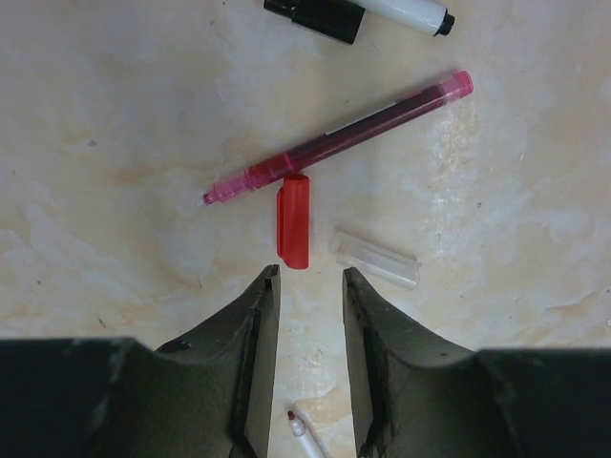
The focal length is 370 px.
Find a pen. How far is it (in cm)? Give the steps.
Position in the image: (454, 88)
Edge pixels: (200, 201), (471, 79)
Size in the image = sqrt((471 - 200)**2 + (201 - 79)**2) = 297 px
True size ~ 11.9 cm
Distance = focal length * true size / size in the image = 370 * 11.9 / 297 = 14.8 cm
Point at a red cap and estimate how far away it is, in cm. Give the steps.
Position in the image: (291, 226)
Edge pixels: (277, 221), (308, 221)
Size in the image = 308 - 277 = 31 px
True size ~ 1.4 cm
Distance = focal length * true size / size in the image = 370 * 1.4 / 31 = 16.7 cm
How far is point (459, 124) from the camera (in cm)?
15.5
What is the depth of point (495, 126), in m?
0.16
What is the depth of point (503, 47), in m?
0.14
